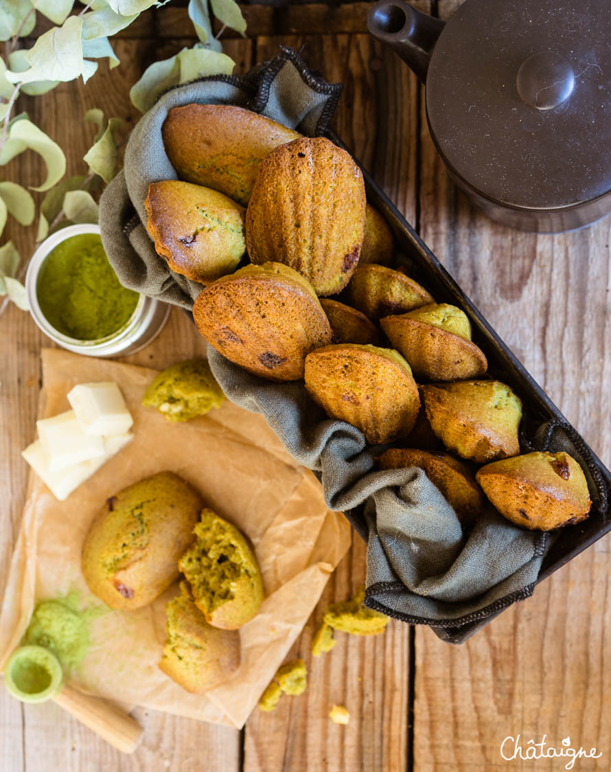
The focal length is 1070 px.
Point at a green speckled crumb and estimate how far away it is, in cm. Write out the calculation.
Position in the image: (185, 391)
Endpoints: (142, 400), (217, 383)
Size in the image = sqrt((217 - 142)^2 + (400 - 383)^2) = 77 px
True size ≈ 4.1 cm
Distance from the camera = focal length * true size / size in the image = 1070 * 4.1 / 77 = 57.0 cm
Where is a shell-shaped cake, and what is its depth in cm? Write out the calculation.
Position in the image: (307, 212)
Endpoints: (301, 138), (317, 294)
Size in the image = sqrt((317 - 301)^2 + (294 - 138)^2) = 157 px
True size ≈ 6.8 cm
Distance from the camera = focal length * true size / size in the image = 1070 * 6.8 / 157 = 46.3 cm
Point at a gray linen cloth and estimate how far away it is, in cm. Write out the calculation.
Position in the image: (317, 441)
Endpoints: (160, 99), (469, 631)
Size in the image = sqrt((469 - 160)^2 + (631 - 99)^2) = 615 px
True size ≈ 27.0 cm
Distance from the camera = focal length * true size / size in the image = 1070 * 27.0 / 615 = 47.0 cm
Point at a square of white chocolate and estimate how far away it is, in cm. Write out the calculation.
Position in the image: (67, 441)
Endpoints: (36, 427), (104, 455)
Size in the image = sqrt((104 - 36)^2 + (455 - 427)^2) = 74 px
True size ≈ 4.0 cm
Distance from the camera = focal length * true size / size in the image = 1070 * 4.0 / 74 = 57.8 cm
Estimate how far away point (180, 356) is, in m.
0.595
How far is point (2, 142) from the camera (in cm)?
56.4
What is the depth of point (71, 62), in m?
0.473
